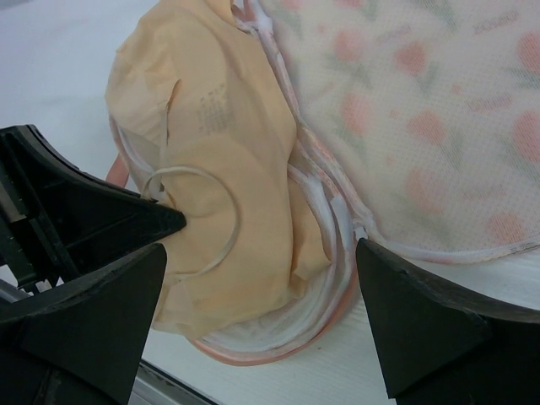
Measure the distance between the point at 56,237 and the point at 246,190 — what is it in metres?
0.117

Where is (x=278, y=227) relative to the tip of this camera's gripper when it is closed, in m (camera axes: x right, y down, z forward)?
(0.009, -0.005, 0.068)

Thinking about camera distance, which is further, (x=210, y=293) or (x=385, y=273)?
(x=210, y=293)

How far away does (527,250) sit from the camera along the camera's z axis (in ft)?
0.588

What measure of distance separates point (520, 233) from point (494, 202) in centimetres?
2.1

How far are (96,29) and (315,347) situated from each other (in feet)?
1.380

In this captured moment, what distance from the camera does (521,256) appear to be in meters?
0.181

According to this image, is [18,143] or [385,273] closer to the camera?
[385,273]

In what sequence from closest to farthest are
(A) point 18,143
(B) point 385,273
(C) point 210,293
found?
(B) point 385,273, (A) point 18,143, (C) point 210,293

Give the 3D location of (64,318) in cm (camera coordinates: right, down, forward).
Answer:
(-4.9, 2.7, 7.7)

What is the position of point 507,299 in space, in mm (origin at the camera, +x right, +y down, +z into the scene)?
(131, 53, 184)

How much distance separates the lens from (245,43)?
24.0 cm

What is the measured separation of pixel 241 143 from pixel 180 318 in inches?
5.36

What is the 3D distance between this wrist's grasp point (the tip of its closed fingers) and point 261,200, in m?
0.075

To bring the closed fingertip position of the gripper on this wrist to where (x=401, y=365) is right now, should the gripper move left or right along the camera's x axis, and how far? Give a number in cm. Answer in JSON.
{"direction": "right", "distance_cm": 4.4}

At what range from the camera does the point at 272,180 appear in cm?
21.9

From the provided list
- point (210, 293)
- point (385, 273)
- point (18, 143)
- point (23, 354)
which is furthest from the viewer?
point (210, 293)

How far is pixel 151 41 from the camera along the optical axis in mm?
254

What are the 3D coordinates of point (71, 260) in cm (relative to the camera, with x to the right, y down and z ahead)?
(-12.1, 3.3, 19.9)

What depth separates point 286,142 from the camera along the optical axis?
8.88 inches

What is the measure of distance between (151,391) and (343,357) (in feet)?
0.688

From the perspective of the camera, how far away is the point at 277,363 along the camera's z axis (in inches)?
10.11

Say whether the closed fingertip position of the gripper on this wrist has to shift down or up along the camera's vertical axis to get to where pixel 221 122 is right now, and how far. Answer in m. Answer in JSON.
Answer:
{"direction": "up", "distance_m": 0.074}

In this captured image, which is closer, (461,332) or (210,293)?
(461,332)

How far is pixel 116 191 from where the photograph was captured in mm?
217

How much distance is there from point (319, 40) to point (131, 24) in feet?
0.759

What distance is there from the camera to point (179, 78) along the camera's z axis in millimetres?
241
